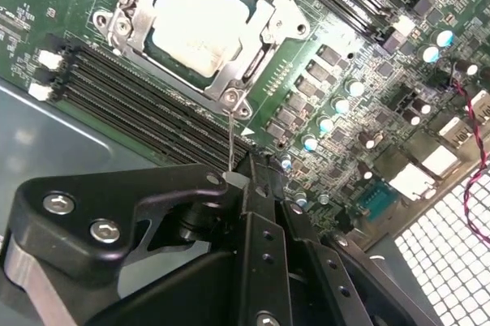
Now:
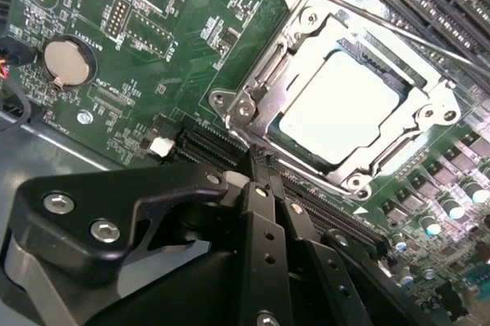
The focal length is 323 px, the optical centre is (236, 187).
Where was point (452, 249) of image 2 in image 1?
[338, 171]
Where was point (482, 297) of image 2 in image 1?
[371, 217]
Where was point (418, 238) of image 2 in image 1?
[305, 159]
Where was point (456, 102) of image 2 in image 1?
[303, 16]
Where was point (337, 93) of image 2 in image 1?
[195, 6]
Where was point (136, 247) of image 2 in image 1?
on the gripper
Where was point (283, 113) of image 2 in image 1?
[154, 28]
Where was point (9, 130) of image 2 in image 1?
out of view
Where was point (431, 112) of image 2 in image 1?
[281, 23]
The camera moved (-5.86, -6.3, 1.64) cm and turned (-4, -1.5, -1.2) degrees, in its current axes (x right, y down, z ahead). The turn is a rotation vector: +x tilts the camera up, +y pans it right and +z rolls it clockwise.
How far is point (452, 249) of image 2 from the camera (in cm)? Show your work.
In image 1: (338, 171)
Lens distortion: small
Corrected for the turn = (338, 171) rotated by (4, 1.5, 1.2) degrees = (349, 150)
Disparity in x = 349 - 452 = -103 px
Pixels from centre = 349 - 236 = 113 px
Depth = (focal length * move right - pixels from centre * move ahead) / disparity = (323 * (-5.86) - 113 * 1.64) / (-103) = (-1892.78 - 185.32) / (-103) = -2078.1 / (-103) = 20.2 cm
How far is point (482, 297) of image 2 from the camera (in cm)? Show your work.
In image 1: (371, 217)
Lens distortion: small
Corrected for the turn = (371, 217) rotated by (4, 1.5, 1.2) degrees = (380, 198)
Disparity in x = 380 - 482 = -102 px
Pixels from centre = 380 - 236 = 144 px
Depth = (focal length * move right - pixels from centre * move ahead) / disparity = (323 * (-5.86) - 144 * 1.64) / (-102) = (-1892.78 - 236.16) / (-102) = -2128.94 / (-102) = 20.9 cm
